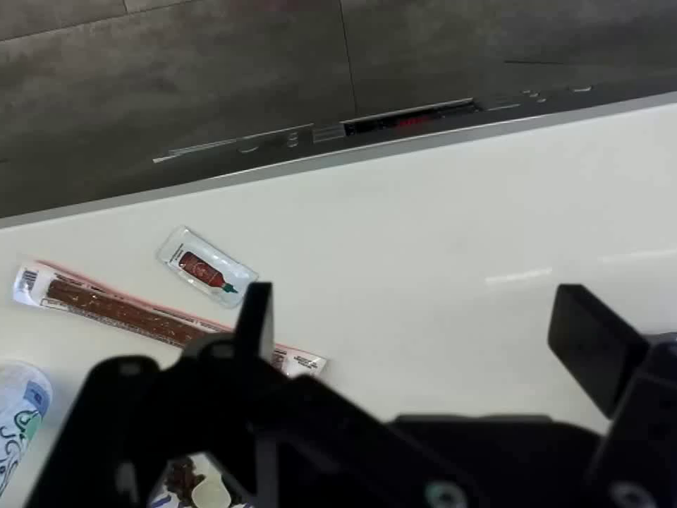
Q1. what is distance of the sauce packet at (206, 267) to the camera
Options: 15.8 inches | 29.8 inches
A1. 15.8 inches

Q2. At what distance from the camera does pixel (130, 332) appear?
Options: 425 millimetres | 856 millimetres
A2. 425 millimetres

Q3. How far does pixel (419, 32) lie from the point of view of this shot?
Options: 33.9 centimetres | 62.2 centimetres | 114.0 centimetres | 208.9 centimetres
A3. 114.0 centimetres

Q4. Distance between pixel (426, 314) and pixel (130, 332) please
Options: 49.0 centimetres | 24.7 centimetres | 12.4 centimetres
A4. 24.7 centimetres

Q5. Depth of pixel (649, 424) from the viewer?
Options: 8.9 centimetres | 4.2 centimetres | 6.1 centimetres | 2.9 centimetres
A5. 8.9 centimetres

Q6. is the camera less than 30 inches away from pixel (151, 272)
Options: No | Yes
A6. Yes

